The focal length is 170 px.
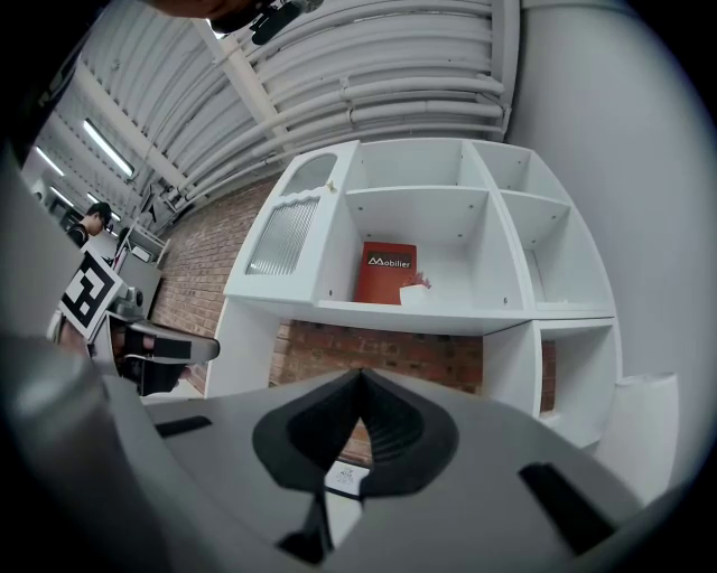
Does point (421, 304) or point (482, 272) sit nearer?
point (421, 304)

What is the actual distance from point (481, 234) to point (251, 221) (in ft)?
4.560

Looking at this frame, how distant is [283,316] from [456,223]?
25.60 inches

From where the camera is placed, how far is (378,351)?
55.5cm

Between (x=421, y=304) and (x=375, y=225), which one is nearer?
(x=421, y=304)

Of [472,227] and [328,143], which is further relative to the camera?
[328,143]

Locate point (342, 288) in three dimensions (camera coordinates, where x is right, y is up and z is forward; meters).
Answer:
(-0.051, -0.006, 0.440)

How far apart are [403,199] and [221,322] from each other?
23.75 inches

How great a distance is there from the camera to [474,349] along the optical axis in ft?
1.572

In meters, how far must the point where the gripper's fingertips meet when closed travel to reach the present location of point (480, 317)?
0.248

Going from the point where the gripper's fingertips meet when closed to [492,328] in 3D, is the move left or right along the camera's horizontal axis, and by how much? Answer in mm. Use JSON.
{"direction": "right", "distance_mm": 296}

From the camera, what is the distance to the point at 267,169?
133.2 cm

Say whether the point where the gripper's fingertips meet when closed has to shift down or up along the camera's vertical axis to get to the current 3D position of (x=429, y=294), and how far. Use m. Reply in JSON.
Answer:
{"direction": "up", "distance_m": 0.035}

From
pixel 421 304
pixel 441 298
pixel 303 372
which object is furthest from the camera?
pixel 303 372

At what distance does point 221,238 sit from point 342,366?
4.628 feet

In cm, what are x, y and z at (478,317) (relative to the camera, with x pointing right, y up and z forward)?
(19.6, -5.3, 24.8)

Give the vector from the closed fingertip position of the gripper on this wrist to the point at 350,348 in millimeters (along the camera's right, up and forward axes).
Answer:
(-34, -172, 475)

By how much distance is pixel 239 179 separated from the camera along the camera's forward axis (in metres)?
1.426

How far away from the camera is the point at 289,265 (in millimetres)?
367

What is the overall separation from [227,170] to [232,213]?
20.19 inches

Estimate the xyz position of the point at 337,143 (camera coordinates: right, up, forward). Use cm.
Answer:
(-18.2, 108.0, 105.6)

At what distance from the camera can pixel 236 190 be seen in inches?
58.15

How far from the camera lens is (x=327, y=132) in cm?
98.7

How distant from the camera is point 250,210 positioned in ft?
3.813

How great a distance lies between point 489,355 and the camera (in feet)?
1.199

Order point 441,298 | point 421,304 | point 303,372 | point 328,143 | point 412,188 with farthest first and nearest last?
point 328,143, point 303,372, point 441,298, point 412,188, point 421,304

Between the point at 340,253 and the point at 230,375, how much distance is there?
1.568 feet
